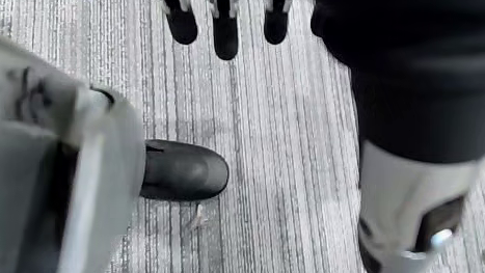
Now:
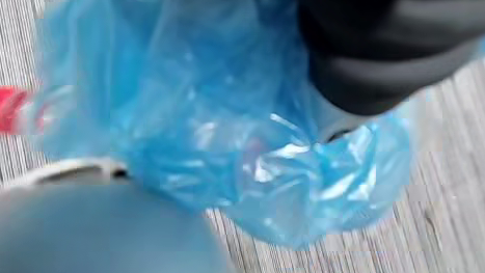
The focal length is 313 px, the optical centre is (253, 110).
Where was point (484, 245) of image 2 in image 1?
out of view
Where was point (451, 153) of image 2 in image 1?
out of view
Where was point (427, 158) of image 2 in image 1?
out of view
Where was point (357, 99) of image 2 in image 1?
on the gripper
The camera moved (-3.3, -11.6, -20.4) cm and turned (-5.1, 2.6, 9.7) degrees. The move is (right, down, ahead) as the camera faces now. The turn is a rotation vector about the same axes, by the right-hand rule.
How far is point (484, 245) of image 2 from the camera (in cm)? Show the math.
In image 1: out of view, so can't triangulate
Estimated depth ≈ 75.6 cm
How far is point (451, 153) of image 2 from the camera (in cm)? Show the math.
In image 1: out of view, so can't triangulate
Estimated depth ≈ 76.8 cm
